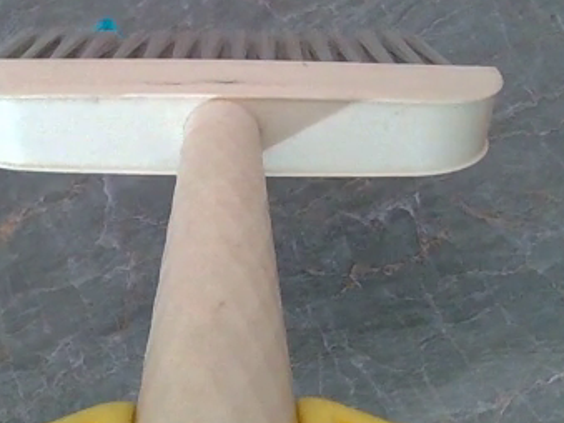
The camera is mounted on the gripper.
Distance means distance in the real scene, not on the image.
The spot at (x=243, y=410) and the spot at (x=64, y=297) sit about 10.0 in from each other.
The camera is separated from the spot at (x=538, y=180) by 11.1 in.
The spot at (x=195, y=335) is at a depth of 3.7 in.
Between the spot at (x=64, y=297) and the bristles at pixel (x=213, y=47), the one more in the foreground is the bristles at pixel (x=213, y=47).
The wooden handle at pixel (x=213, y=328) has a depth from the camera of 3.7 in.
